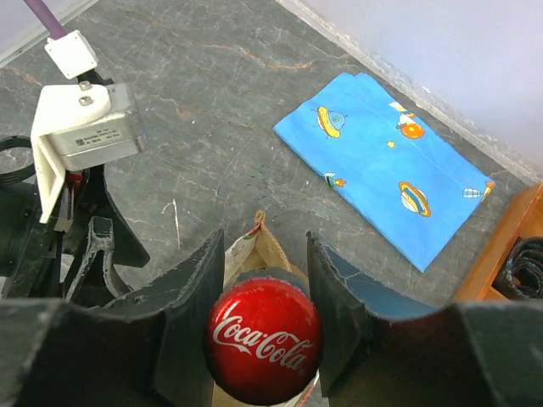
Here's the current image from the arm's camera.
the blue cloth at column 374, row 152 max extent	28 centimeters
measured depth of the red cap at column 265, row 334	9 centimeters
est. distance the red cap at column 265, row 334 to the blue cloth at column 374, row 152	44 centimeters
